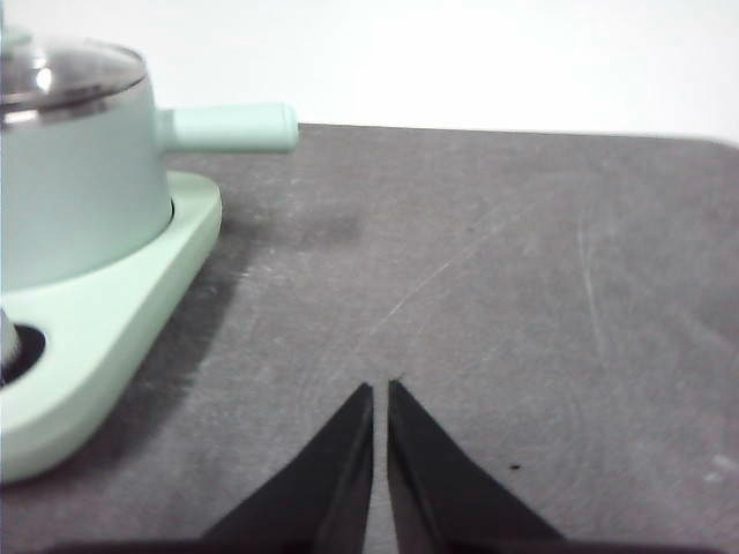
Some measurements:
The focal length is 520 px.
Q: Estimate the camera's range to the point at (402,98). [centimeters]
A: That's 68 cm.
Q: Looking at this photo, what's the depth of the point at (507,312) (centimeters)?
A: Maybe 35 cm.
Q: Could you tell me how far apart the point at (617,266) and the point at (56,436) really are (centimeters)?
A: Straight line: 38 cm.
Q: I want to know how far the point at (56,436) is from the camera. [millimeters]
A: Around 211 mm.
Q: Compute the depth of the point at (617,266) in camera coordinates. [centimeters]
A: Close to 41 cm.
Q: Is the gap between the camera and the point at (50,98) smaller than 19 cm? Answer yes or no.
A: no
